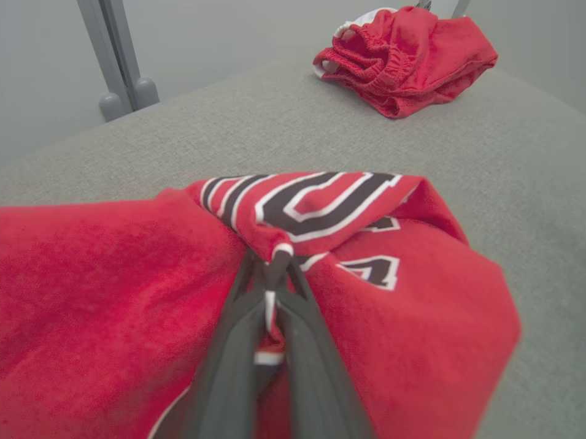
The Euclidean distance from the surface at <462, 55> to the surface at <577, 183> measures 16.3 cm.
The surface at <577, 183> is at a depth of 28.8 cm.
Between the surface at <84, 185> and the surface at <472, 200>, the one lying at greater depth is the surface at <472, 200>.
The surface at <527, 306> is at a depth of 19.8 cm.
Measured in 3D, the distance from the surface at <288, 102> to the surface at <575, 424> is 31.0 cm.
